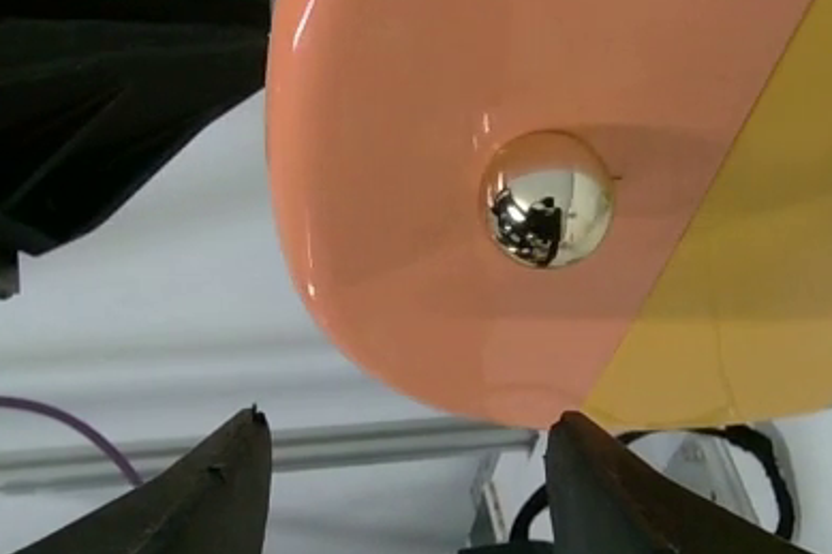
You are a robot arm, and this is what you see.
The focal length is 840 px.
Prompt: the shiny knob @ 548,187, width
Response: 2.1 cm.

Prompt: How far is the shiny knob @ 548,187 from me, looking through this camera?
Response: 13.7 cm.

